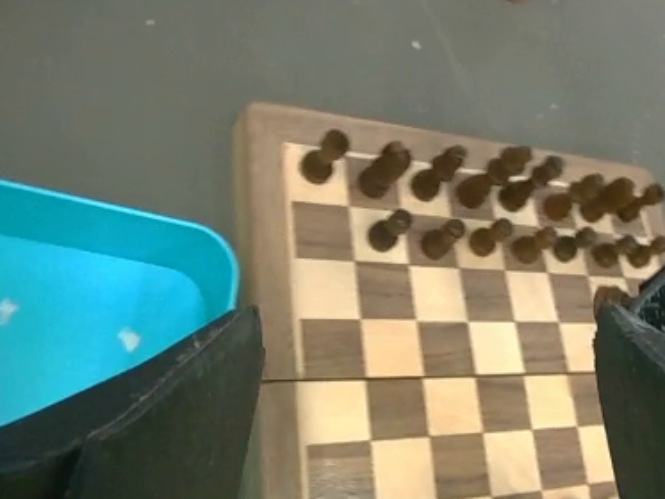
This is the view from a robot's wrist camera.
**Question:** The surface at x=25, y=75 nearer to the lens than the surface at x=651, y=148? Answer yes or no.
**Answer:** Yes.

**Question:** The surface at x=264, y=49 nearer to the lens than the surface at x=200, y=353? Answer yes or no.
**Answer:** No.

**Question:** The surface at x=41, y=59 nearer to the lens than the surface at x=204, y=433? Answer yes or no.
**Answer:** No.

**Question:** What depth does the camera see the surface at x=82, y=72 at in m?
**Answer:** 0.359 m.

